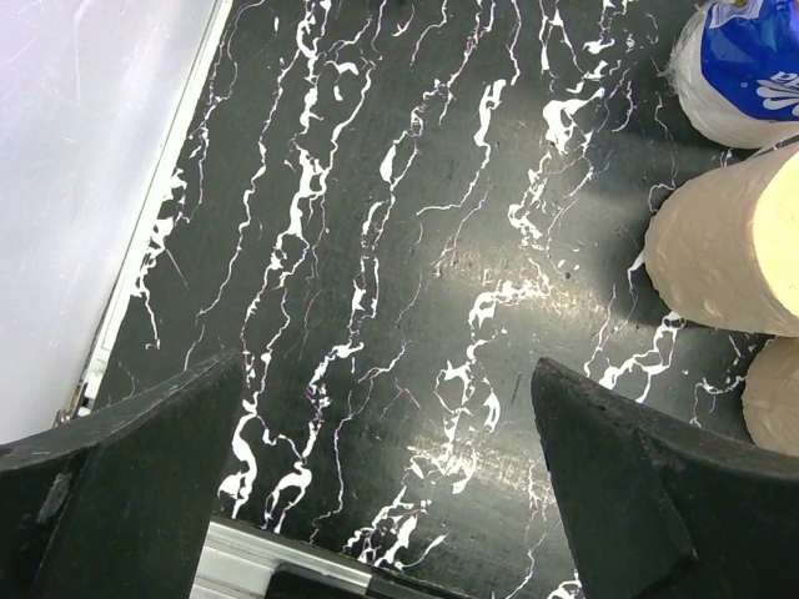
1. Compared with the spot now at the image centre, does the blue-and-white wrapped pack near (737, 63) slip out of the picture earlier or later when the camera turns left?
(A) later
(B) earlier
(B) earlier
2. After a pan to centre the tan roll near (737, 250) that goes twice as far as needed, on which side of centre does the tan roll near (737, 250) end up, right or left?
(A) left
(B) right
(A) left
